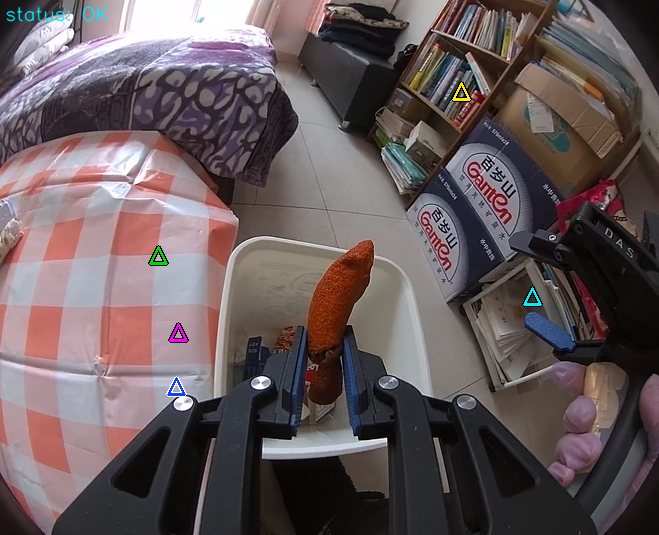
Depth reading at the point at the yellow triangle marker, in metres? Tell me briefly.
Maybe 0.602 m.
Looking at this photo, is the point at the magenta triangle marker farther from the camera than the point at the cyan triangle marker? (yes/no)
no
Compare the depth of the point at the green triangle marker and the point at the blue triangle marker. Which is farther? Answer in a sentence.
The point at the green triangle marker is the more distant one.
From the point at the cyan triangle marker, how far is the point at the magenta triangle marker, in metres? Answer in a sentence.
I'd say 0.952 m.
